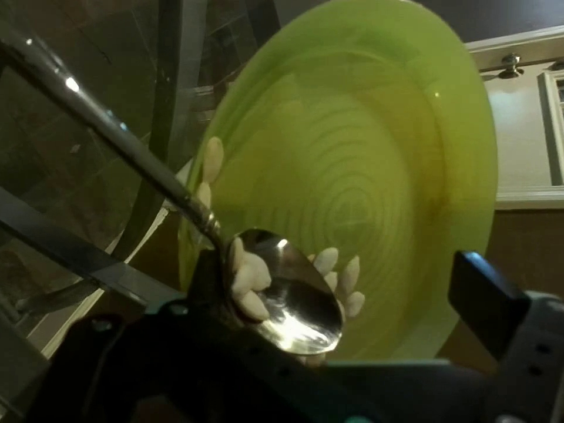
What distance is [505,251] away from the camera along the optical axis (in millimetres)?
698

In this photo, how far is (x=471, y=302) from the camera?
14.9cm

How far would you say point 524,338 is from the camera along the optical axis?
0.322ft

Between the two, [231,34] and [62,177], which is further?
[231,34]

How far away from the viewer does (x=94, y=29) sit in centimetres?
99.2

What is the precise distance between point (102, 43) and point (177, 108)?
2.627 feet

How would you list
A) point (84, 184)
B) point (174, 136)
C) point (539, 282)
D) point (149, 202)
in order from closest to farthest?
point (174, 136)
point (149, 202)
point (539, 282)
point (84, 184)

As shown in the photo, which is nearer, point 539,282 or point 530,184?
point 539,282

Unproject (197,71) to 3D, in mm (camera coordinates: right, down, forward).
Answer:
(-69, -115, 349)

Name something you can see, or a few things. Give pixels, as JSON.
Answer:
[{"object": "metal spoon", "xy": [298, 293]}, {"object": "green bowl", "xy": [376, 153]}]

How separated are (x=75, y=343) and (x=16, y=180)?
89.7cm

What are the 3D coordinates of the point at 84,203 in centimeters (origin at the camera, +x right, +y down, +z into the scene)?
(-46.5, -1.9, 98.6)

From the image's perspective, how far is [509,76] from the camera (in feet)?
4.429

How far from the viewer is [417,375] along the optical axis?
0.094 metres

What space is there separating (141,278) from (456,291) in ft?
1.483

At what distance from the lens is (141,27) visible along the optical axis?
1.117 meters

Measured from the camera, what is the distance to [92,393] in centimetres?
8.2

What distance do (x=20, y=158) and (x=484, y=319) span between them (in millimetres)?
938
